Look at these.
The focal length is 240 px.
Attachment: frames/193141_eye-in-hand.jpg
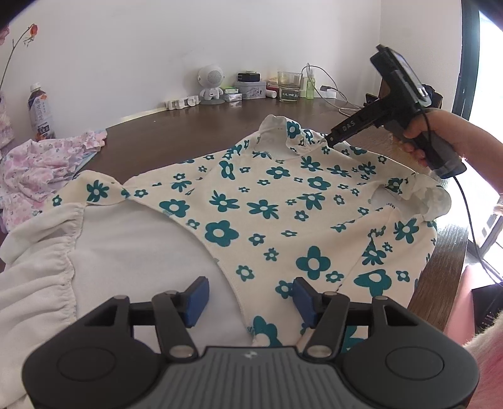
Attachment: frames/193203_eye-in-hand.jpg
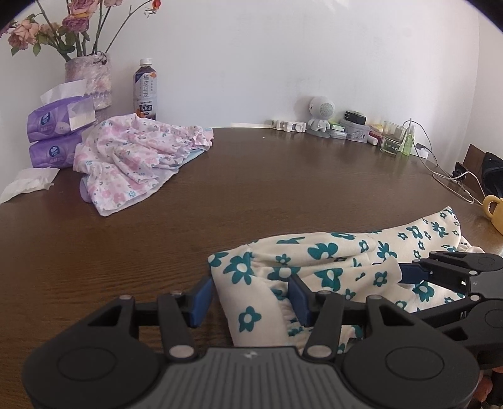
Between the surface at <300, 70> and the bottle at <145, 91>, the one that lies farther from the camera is the surface at <300, 70>.
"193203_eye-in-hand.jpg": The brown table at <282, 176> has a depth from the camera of 15.2 inches.
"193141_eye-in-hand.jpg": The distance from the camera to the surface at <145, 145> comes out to 15.6 inches.
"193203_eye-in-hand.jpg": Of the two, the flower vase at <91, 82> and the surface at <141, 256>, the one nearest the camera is the surface at <141, 256>.
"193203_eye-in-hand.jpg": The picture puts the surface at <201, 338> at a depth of 5.9 inches.
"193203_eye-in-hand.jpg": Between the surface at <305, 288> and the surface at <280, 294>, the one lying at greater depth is the surface at <280, 294>.
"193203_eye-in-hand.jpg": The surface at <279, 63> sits 22.7 inches from the camera.
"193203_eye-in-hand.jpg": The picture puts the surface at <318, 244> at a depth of 7.1 inches.
